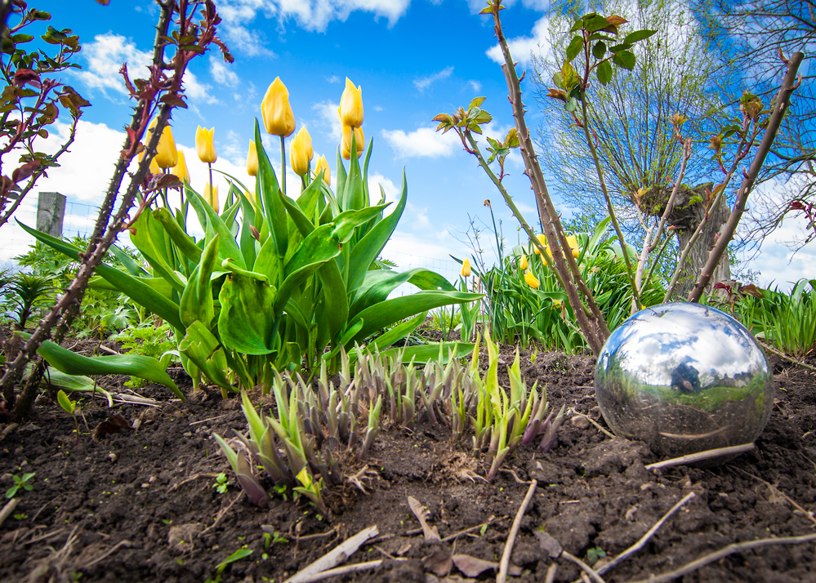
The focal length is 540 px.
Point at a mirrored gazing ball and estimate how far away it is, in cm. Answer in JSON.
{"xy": [684, 381], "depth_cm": 43.5}
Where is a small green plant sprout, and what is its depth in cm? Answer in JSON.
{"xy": [69, 409], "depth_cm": 46.0}
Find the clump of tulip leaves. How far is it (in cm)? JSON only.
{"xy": [274, 277], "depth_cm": 60.4}
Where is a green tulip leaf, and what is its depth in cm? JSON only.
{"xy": [106, 364], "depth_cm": 52.6}
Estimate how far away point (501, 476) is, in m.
0.431
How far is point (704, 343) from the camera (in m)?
0.444
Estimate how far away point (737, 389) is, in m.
0.433
